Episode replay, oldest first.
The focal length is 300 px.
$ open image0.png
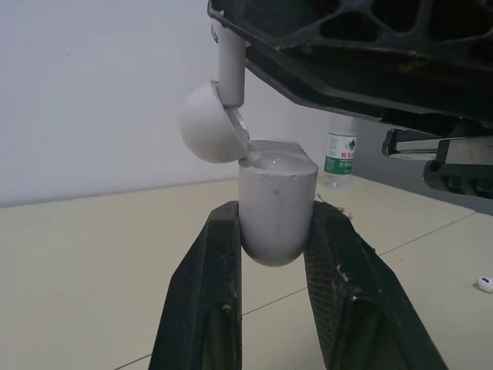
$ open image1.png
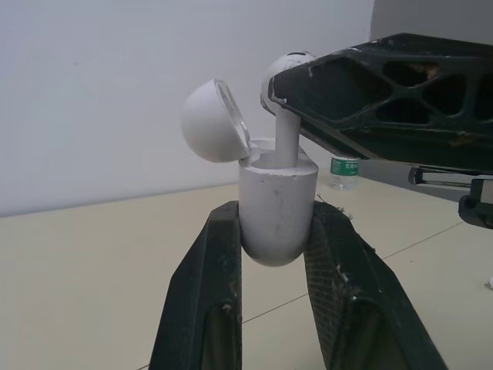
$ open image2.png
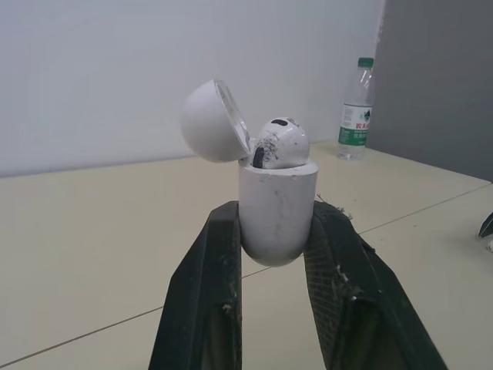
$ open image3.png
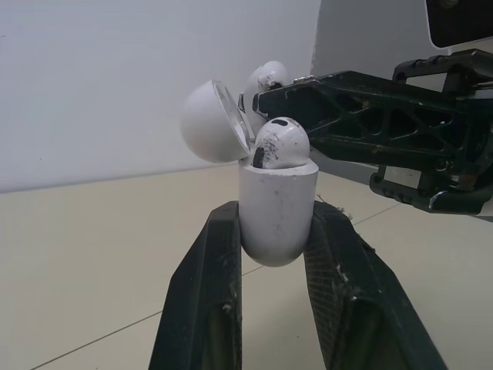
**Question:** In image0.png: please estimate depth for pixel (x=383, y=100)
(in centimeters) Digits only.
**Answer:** 6.6

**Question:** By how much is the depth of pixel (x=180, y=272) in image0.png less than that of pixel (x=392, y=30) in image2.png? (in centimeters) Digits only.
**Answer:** 73.7

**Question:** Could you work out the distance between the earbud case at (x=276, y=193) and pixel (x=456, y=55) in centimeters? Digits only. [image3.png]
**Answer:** 8.5

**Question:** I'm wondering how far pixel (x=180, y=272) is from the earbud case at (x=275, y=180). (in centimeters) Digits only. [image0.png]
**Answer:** 3.1

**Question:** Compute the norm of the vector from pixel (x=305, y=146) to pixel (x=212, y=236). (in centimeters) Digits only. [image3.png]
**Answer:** 3.2

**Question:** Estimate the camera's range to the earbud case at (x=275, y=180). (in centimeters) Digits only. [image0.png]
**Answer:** 7.4

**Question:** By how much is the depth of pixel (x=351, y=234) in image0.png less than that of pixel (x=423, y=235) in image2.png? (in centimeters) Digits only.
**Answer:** 30.2

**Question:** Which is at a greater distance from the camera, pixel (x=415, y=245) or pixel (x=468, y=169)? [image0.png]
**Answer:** pixel (x=415, y=245)

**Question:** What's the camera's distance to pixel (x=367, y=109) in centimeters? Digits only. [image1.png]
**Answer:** 6.4

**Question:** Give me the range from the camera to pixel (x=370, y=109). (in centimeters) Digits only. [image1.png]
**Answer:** 6.4

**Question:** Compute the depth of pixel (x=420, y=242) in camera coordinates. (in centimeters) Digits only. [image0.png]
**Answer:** 44.7

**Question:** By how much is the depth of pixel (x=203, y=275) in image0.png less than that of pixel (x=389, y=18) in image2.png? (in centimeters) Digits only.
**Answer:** 74.5

